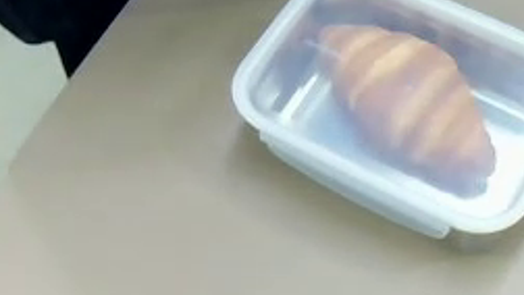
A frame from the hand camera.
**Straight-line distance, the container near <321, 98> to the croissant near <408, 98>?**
Best guess: 73 millimeters.

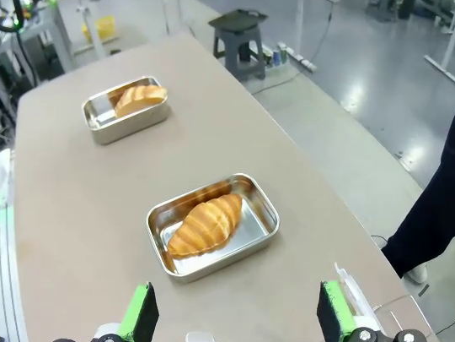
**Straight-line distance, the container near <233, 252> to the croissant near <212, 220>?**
Best guess: 61 millimeters.

